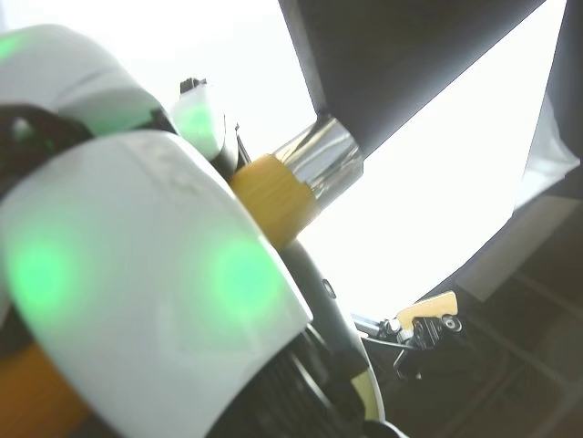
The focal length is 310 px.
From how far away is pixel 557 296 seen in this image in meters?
1.973

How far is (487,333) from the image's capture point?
209.5cm

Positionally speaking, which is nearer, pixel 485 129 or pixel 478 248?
pixel 485 129

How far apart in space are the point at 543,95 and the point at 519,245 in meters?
1.818

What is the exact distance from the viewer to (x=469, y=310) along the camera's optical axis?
2.118 meters

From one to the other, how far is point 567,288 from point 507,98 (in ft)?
7.184

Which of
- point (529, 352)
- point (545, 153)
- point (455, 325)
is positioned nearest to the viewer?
point (455, 325)

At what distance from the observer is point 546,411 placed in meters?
1.688

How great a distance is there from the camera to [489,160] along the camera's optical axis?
0.482 metres

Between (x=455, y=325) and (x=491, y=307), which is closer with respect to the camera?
(x=455, y=325)

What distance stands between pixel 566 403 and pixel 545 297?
668 millimetres

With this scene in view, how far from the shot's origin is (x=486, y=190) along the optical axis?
53.3 centimetres

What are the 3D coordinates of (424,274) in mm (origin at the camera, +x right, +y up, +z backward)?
(234, -56, -585)

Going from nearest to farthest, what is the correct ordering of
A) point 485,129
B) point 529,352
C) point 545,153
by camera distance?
1. point 485,129
2. point 545,153
3. point 529,352

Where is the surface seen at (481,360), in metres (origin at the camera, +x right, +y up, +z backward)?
(1.228, -0.796, -2.036)

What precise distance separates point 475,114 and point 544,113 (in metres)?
0.208

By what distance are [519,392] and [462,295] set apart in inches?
26.25

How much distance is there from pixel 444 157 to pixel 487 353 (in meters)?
2.122

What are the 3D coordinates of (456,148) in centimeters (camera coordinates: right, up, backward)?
(22.0, 13.9, -42.6)

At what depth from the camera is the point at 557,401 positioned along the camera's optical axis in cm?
168.2

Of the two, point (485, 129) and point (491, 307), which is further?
point (491, 307)

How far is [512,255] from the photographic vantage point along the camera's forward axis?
6.297 feet

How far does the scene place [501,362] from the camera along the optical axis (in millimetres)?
1957
